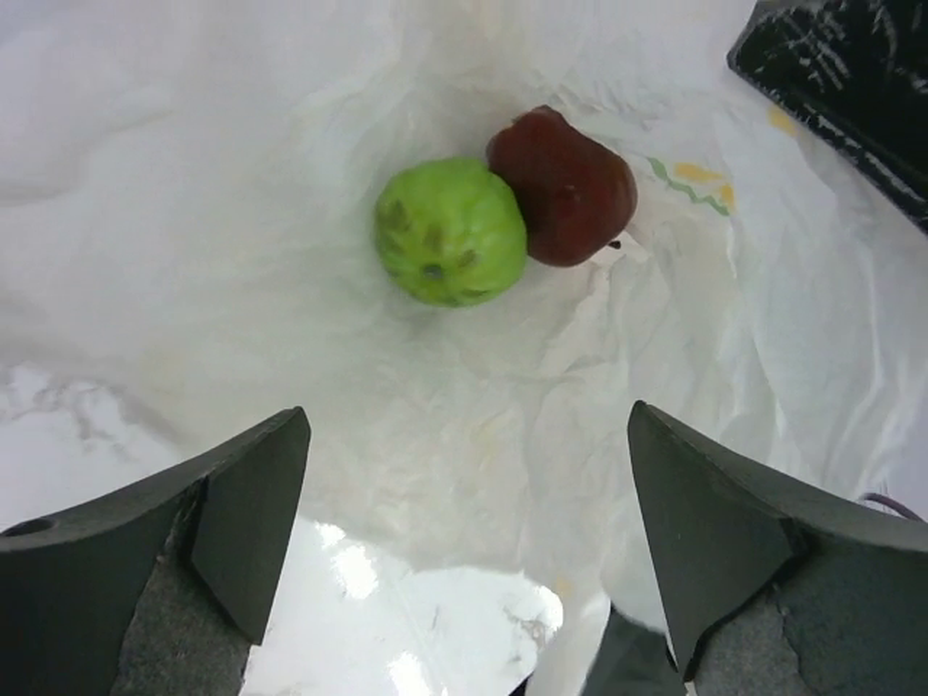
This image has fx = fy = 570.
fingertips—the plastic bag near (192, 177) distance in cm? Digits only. 18.7
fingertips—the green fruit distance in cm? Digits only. 13.1
